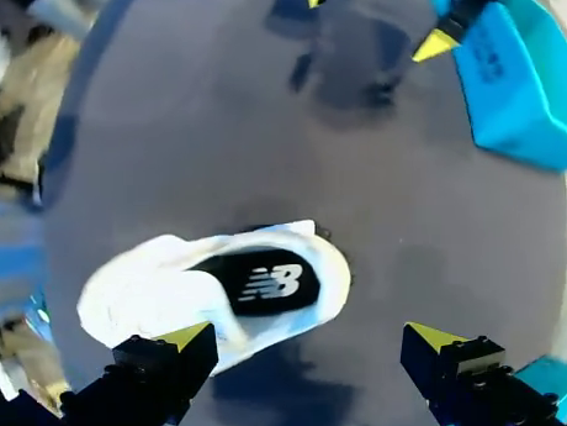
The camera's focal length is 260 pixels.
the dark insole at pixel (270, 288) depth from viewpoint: 22.6 cm
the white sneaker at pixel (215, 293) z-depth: 16.0 cm
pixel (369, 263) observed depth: 27.5 cm
